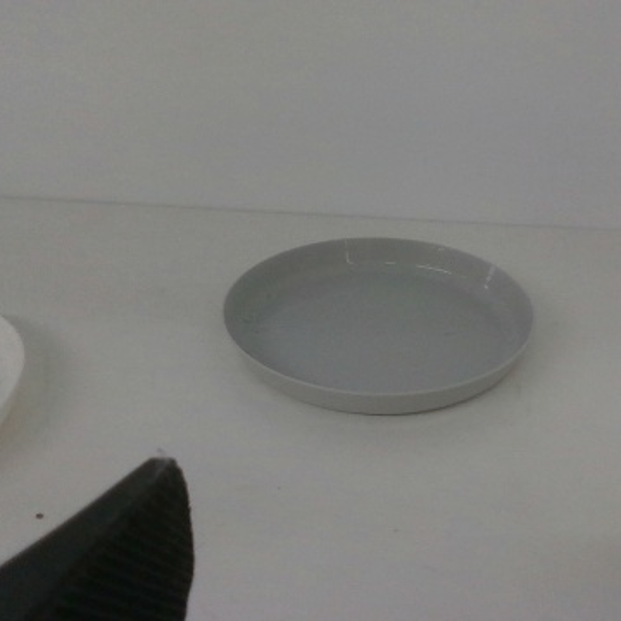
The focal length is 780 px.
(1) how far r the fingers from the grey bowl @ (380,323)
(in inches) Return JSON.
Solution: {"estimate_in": 14.2}
